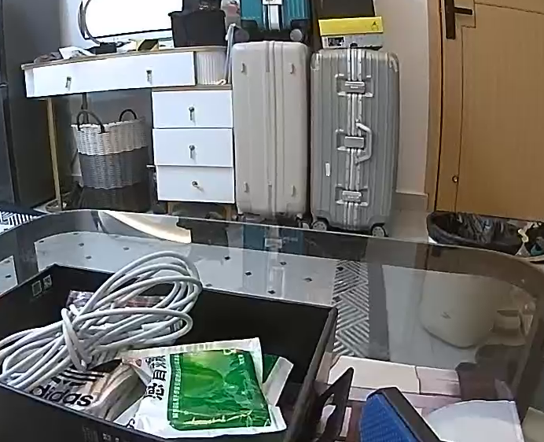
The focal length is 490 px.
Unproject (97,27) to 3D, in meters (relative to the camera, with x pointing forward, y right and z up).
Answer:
(2.241, -0.850, 1.018)

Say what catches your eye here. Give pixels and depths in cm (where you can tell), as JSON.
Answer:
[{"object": "green-and-white plastic pouch", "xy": [218, 391], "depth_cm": 19.0}, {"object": "glossy glass tabletop", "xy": [438, 281]}]

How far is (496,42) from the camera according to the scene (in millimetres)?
2063

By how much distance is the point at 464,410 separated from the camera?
0.274 meters

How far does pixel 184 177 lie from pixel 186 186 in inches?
1.65

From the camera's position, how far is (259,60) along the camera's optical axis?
180.9 cm

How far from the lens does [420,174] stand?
91.81 inches

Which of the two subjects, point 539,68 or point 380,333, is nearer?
point 380,333

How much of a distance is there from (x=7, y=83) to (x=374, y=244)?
2066mm

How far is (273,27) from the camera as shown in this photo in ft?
5.955

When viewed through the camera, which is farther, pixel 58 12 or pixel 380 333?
pixel 58 12

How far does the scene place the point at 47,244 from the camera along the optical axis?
0.549 m

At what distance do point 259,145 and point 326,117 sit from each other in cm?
29.2

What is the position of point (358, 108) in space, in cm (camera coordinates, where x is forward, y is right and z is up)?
(178.5, 34.0, 42.4)

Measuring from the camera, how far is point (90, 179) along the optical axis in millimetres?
2108

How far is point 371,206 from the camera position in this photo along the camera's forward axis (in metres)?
1.893

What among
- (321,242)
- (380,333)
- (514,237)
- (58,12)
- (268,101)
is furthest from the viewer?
(58,12)

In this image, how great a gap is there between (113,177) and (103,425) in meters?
2.039
